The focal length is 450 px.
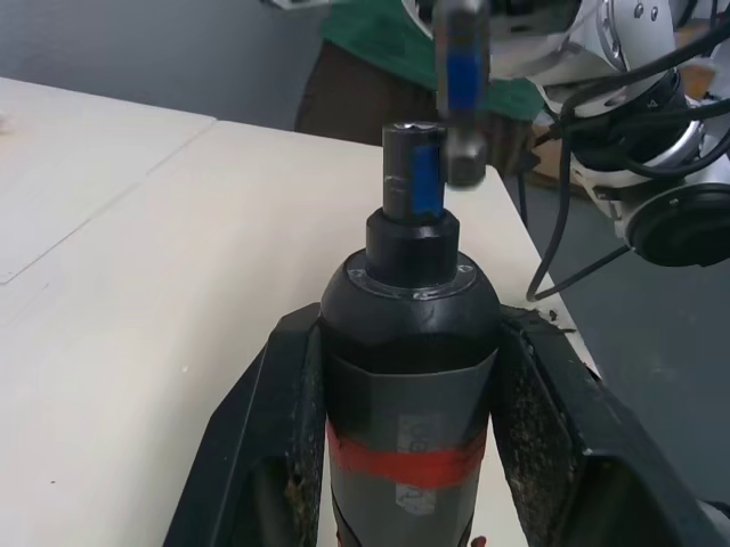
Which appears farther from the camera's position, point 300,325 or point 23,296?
point 23,296

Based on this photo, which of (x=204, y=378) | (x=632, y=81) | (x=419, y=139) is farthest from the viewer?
(x=204, y=378)

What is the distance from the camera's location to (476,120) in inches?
2.55

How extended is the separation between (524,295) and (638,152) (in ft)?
0.501

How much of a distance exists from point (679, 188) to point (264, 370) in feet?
0.902

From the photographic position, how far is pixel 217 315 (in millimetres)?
298

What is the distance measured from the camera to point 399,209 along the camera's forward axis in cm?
7.3

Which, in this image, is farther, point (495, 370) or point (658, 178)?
point (658, 178)

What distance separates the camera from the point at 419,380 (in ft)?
0.245

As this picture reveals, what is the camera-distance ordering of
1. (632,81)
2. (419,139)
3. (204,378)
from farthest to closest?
(204,378)
(632,81)
(419,139)

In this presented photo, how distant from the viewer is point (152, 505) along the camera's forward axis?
0.639 feet

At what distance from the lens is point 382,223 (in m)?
0.075

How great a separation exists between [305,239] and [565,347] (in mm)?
335

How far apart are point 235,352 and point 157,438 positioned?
2.66 inches

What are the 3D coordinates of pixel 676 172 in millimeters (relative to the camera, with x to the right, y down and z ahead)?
(170, -56, 242)

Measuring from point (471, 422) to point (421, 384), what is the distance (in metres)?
0.015

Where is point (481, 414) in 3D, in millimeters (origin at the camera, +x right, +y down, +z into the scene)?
(21, 26, 82)

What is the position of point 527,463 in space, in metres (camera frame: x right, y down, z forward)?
(0.026, 0.031, 0.073)

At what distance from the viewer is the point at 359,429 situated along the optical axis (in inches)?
3.23

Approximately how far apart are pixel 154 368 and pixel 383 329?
22.3cm

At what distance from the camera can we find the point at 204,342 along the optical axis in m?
0.276

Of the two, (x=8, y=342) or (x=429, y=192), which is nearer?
(x=429, y=192)

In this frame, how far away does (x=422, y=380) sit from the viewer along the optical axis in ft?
0.245
